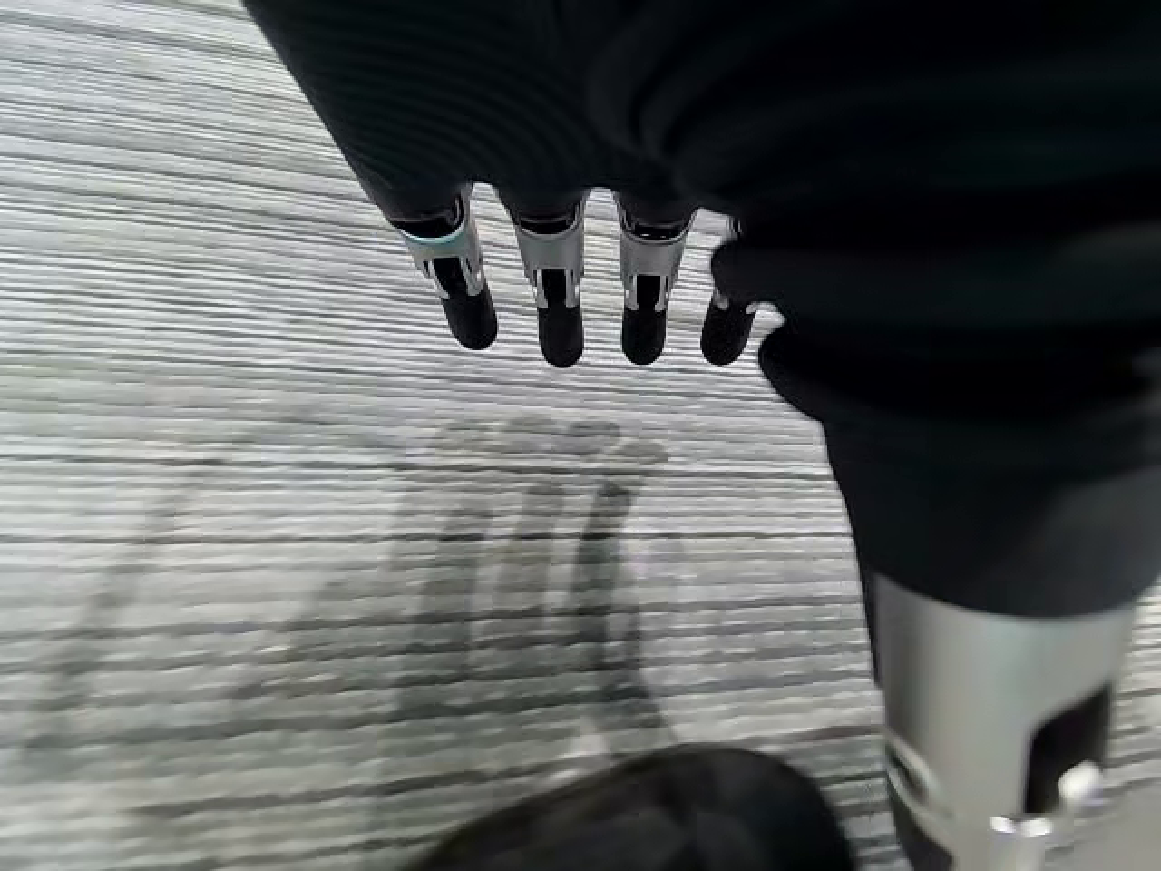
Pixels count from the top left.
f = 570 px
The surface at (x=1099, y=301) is 14.3 cm above the floor.
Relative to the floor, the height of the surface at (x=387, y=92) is 12.2 cm.
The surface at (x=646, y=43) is 14.1 cm above the floor.
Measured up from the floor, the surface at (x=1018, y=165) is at 14.8 cm.
